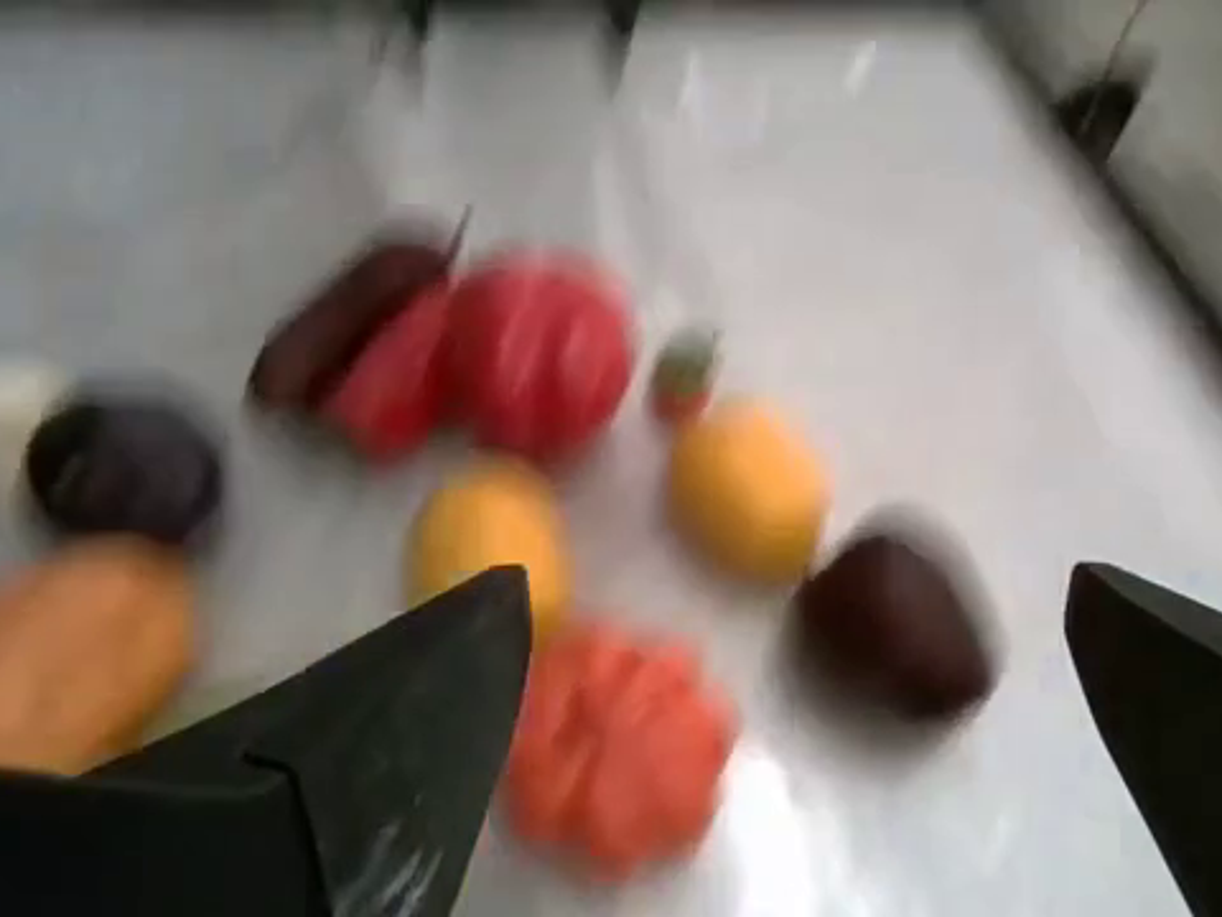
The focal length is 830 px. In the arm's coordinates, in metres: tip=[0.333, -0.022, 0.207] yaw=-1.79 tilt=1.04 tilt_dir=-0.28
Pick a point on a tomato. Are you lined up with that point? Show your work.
Tomato: at (540, 334)
Spot straight below the gripper: (686, 914)
Error right in the image ≈ -0.068 m
Error up in the image ≈ 0.184 m
Image right, in the arm's axes = (cos(yaw), sin(yaw)) = (cos(-1.79), sin(-1.79)) = (-0.217, -0.976)
Image up, in the arm's axes = (-sin(yaw), cos(yaw)) = (0.976, -0.217)
Move = error right * image right + error up * image up = -0.068 * (-0.217, -0.976) + 0.184 * (0.976, -0.217) = (0.194, 0.026) m
Target = tip + move = (0.333, -0.022) + (0.194, 0.026) = (0.527, 0.004) m
Length of the move = sqrt(0.194^2 + 0.026^2) = 0.196 m
Lined up (within 0.02 m)? 0.196 >= 0.02, so no
